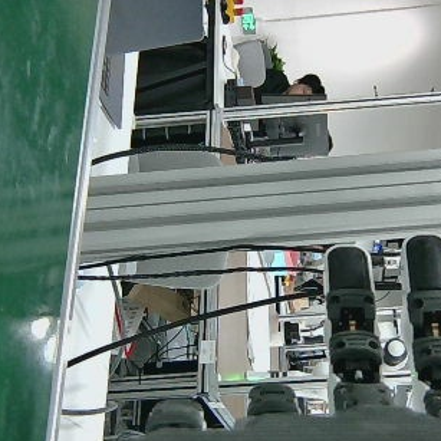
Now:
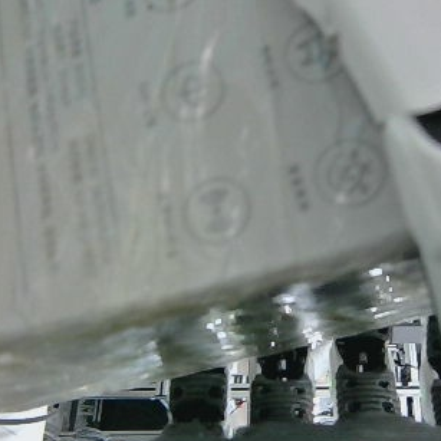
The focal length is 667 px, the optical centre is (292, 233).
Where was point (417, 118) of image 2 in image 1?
moved
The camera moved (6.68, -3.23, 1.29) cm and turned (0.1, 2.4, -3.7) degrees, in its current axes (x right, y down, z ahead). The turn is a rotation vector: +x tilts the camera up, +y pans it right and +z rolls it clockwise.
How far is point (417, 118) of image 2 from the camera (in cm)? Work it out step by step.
Match in image 1: it moved, so can't triangulate
Depth ≈ 11.5 cm
